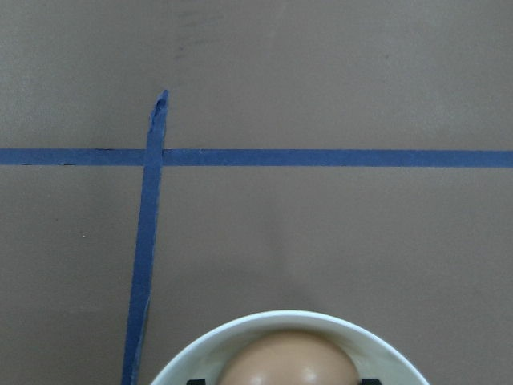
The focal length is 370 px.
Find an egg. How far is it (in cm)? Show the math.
Pixel: (296, 357)
Edges: (233, 357), (349, 357)
Span in the image = 349 − 233 = 116 px
Actual span ≈ 4.9 cm
Depth = focal length × actual span / span in the image = 370 × 4.9 / 116 = 15.6 cm
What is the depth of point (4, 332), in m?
0.18
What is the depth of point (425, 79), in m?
0.22
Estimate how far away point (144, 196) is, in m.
0.20
